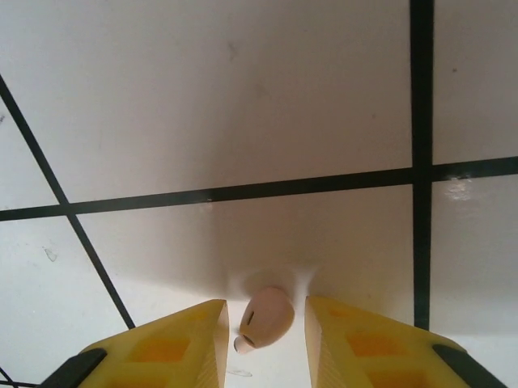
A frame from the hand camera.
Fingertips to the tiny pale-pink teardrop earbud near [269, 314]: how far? Looks like 0.4 cm.
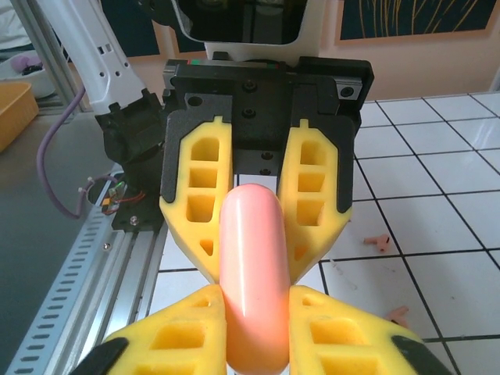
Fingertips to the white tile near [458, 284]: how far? Looks like 34.2 cm.
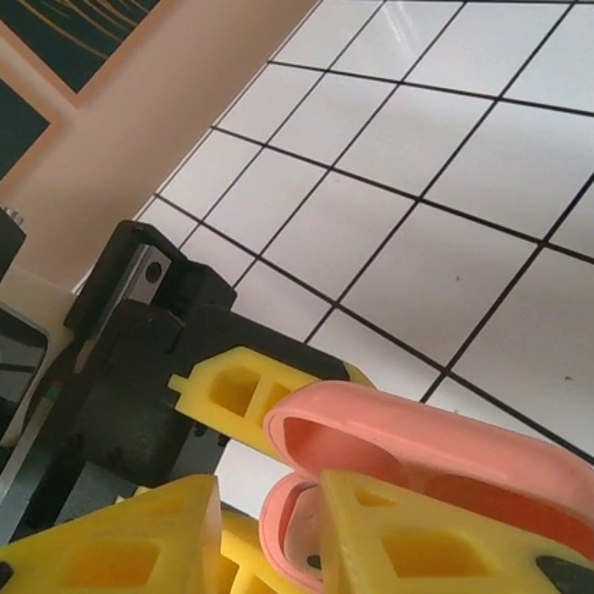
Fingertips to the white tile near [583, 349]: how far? Looks like 27.4 cm.
